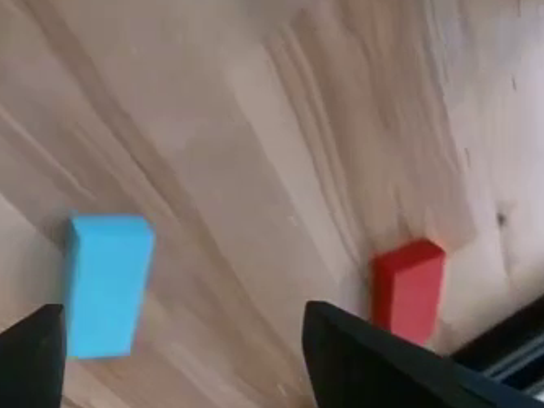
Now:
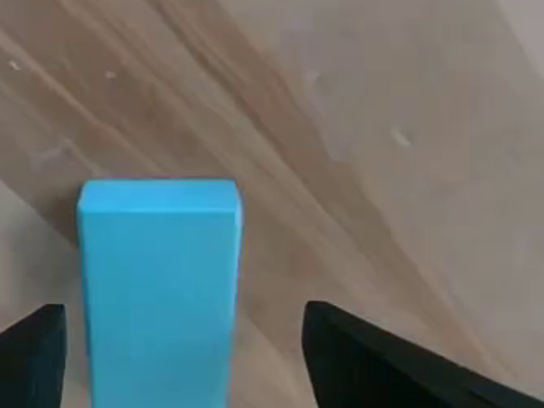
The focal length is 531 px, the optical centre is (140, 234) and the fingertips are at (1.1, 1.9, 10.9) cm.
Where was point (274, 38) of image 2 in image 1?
[170, 152]
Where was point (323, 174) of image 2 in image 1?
[188, 215]
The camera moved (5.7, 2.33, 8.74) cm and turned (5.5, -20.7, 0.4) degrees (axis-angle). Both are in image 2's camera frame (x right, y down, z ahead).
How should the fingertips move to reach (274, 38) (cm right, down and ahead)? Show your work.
In image 1: (170, 152)
Lens distortion: small
Corrected for the turn = (170, 152) rotated by (-5.5, 20.7, -0.4) degrees = (374, 198)
Parallax in y = 198 - 38 = 160 px
Pixels from centre = 198 - 234 = -36 px
Depth = (focal length * move down - pixels from centre * move ahead) / parallax = (531 * 2.33 - (-36) * 8.74) / 160 = (1237.23 - (-314.64)) / 160 = 1551.87 / 160 = 9.7 cm
Right of the camera = (x - centre x) * depth / focal length = (274 - 140) * 9.7 / 531 = 2.4 cm
Down from the camera = (y - centre y) * depth / focal length = (38 - 234) * 9.7 / 531 = -3.6 cm
From the fingertips = (right, down, depth) - fingertips = (2.4, -3.6, 9.7) - (1.1, 1.9, 10.9) = (1.3, -5.5, -1.2) cm
Between the fingers? no
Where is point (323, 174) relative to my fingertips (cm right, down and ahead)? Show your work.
In image 1: (188, 215)
Lens distortion: small
Corrected for the turn = (188, 215) rotated by (-5.5, 20.7, -0.4) degrees = (398, 266)
Parallax in y = 266 - 174 = 92 px
Pixels from centre = 266 - 234 = 32 px
Depth = (focal length * move down - pixels from centre * move ahead) / parallax = (531 * 2.33 - 32 * 8.74) / 92 = (1237.23 - 279.68) / 92 = 957.55 / 92 = 10.4 cm
Right of the camera = (x - centre x) * depth / focal length = (323 - 140) * 10.4 / 531 = 3.6 cm
Down from the camera = (y - centre y) * depth / focal length = (174 - 234) * 10.4 / 531 = -1.2 cm
From the fingertips = (right, down, depth) - fingertips = (3.6, -1.2, 10.4) - (1.1, 1.9, 10.9) = (2.5, -3.1, -0.5) cm
Between the fingers? no
